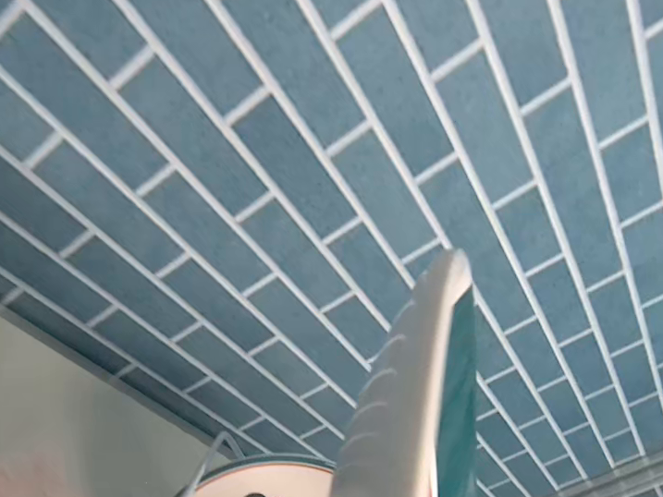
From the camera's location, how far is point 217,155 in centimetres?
45.4

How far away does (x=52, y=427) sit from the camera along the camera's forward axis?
43.6 centimetres

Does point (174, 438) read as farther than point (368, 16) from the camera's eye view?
Yes

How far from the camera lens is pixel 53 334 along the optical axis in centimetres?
52.2

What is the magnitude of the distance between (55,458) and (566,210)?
0.450 metres

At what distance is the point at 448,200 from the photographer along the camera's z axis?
52.1cm

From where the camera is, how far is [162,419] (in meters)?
0.561

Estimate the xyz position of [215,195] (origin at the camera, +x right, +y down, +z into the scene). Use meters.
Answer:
(-0.088, -0.032, 0.473)

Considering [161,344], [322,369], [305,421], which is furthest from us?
[305,421]

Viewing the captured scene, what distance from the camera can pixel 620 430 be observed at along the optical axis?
0.840 meters

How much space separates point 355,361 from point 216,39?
12.88 inches

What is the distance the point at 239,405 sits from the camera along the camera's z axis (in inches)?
24.97

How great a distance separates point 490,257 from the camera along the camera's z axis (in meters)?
0.574

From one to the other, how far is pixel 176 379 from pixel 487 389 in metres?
0.353

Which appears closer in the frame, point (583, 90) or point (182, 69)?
point (182, 69)

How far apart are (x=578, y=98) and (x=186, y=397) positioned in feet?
1.356

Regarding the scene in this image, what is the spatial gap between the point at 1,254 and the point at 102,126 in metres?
0.133

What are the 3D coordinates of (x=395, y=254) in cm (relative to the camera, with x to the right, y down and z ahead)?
(5.2, 1.0, 54.7)

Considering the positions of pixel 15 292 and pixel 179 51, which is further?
pixel 15 292

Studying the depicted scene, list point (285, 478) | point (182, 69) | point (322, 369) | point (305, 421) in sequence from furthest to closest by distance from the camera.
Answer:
1. point (305, 421)
2. point (322, 369)
3. point (182, 69)
4. point (285, 478)

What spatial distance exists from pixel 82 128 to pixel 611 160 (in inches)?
15.56

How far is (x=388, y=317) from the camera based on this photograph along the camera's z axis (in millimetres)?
594

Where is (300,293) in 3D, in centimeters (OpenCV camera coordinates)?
(-2.9, 4.1, 55.3)
